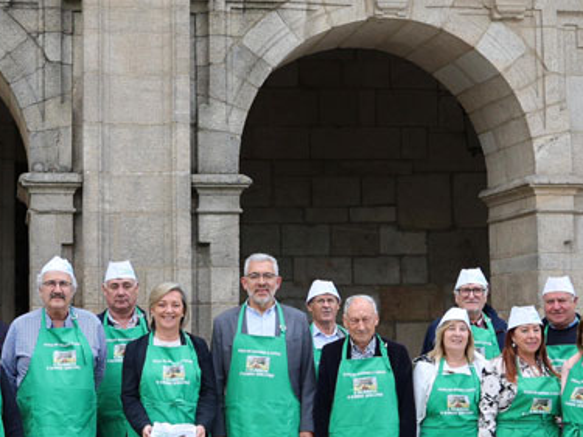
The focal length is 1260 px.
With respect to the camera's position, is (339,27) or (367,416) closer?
(367,416)

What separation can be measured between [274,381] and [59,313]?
132 centimetres

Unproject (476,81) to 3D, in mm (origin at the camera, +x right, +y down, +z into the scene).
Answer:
(1629, -1200, 11222)

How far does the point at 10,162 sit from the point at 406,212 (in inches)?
174

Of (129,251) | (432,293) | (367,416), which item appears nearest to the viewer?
(367,416)

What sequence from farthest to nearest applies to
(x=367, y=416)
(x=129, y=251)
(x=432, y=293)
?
(x=432, y=293) > (x=129, y=251) > (x=367, y=416)

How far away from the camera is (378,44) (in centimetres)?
1137

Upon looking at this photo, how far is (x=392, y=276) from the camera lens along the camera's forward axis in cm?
1412

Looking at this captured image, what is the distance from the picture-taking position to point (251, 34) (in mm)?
10427

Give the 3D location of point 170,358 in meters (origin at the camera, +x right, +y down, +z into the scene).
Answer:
(-0.67, 0.77, 6.91)

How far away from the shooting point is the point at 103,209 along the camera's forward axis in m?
9.93

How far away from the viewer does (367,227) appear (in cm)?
1417

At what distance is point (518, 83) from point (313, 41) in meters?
1.78

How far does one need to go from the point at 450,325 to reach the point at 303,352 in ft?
2.76

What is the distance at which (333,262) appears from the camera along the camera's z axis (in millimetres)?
14060

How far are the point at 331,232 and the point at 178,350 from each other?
727cm

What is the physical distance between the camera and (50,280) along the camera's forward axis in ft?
23.6

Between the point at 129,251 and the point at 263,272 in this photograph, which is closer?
the point at 263,272

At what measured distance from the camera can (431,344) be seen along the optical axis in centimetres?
754

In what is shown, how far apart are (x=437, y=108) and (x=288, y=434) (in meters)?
7.99

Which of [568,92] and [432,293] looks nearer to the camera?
[568,92]

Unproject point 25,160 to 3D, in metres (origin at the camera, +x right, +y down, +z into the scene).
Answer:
(-2.91, -0.63, 13.79)

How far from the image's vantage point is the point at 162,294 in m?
6.98
